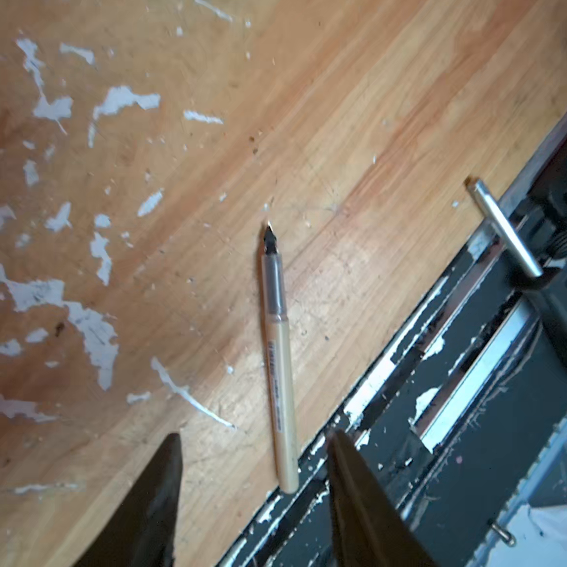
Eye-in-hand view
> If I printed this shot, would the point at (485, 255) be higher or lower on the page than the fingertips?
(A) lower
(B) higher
(B) higher
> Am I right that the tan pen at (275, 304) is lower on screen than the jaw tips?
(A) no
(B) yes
(A) no
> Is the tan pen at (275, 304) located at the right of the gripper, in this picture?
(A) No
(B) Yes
(B) Yes
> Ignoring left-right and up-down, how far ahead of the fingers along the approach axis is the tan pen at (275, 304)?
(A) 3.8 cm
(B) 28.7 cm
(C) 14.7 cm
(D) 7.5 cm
(D) 7.5 cm
